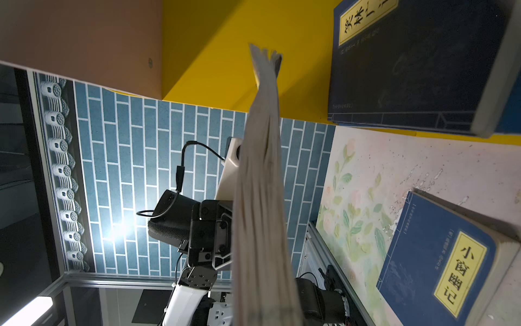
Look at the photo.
1. Would rotating the camera to the right push the book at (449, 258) further from the centre of view?
no
2. If the camera pans left, does the book leave the frame later or earlier than whatever is at the centre right now?
earlier
